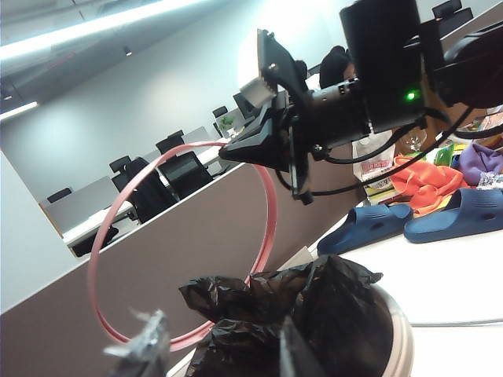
What's the straight-line gap from fingertip to the black garbage bag at <306, 315>? Answer: around 0.216 m
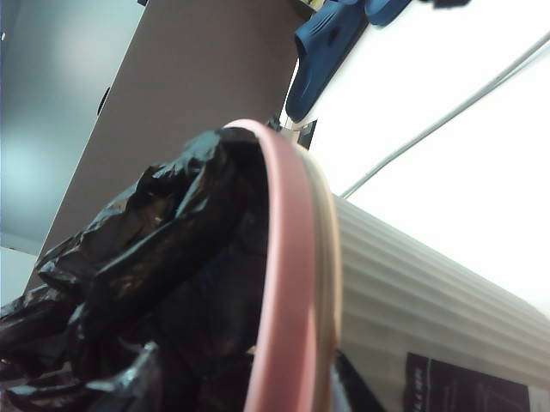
What's the straight-line gap from fingertip to the bag at <155, 249>? Answer: around 0.051 m
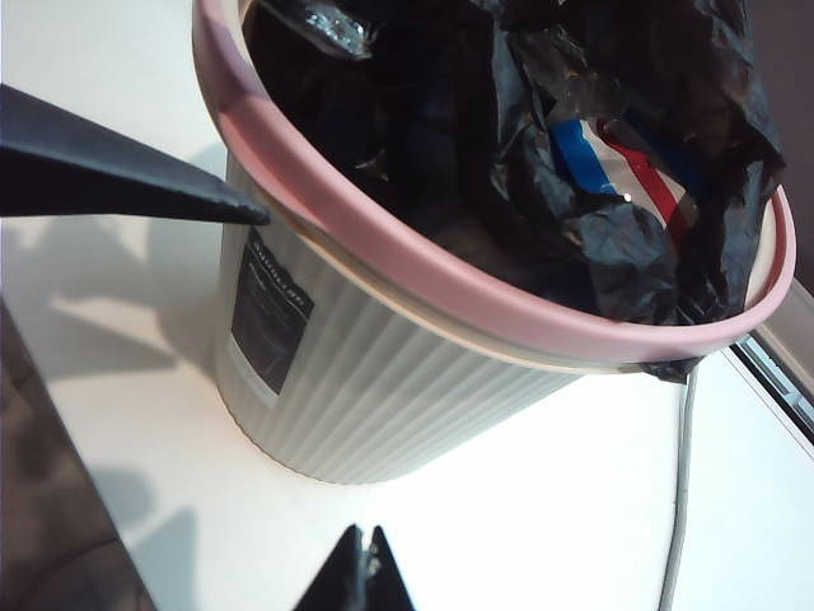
What's the straight-line gap from fingertip to the crinkled black garbage bag at <509, 77>? Answer: around 0.111 m
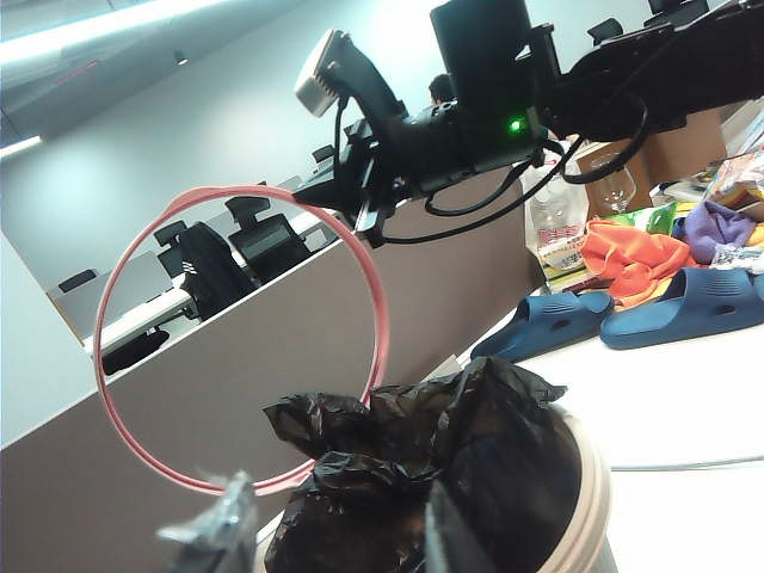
What's the straight-line gap from fingertip to the crinkled black garbage bag at <476, 454>? Answer: around 0.228 m
